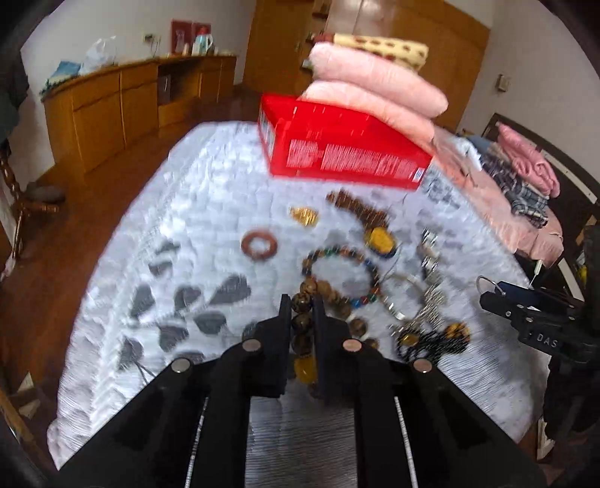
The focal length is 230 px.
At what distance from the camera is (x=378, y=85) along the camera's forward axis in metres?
0.762

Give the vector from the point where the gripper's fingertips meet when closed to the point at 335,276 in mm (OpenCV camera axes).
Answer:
(28, -11, 52)

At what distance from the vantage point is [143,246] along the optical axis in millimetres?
161

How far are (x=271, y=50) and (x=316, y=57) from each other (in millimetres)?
3214

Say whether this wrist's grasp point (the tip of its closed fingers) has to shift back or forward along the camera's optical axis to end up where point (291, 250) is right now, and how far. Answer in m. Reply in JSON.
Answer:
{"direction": "forward", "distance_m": 0.063}

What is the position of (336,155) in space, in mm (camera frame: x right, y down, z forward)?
(42, -111, 263)

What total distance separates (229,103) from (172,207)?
9.174 feet

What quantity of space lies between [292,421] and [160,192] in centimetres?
24.2

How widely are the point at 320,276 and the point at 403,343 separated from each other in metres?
0.082

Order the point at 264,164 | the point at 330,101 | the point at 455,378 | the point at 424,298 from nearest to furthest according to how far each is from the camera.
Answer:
the point at 455,378 < the point at 424,298 < the point at 264,164 < the point at 330,101

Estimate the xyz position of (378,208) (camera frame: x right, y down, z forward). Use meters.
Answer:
(0.094, -0.046, 0.270)

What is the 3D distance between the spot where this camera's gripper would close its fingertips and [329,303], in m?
0.032

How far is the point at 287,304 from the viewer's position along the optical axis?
0.365 ft

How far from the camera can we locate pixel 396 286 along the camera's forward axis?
0.188 meters

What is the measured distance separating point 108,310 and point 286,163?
0.234 metres

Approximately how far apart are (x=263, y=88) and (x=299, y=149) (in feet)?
13.248

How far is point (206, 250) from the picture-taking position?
17.4cm

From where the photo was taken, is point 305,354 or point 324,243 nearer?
point 305,354

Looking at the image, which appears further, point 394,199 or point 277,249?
point 394,199

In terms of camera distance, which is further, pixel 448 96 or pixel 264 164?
pixel 448 96

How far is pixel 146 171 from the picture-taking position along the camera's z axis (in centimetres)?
104.0

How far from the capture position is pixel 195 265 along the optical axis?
0.531 feet

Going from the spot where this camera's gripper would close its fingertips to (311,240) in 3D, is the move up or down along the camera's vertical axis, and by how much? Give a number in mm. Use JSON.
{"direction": "up", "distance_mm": 40}

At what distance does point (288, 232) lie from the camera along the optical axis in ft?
0.682

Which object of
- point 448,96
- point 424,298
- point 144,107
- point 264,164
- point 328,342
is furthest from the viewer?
point 448,96

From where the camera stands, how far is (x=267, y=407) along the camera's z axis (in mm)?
105

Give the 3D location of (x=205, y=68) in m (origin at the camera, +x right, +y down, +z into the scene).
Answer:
(-0.919, -1.705, 1.568)
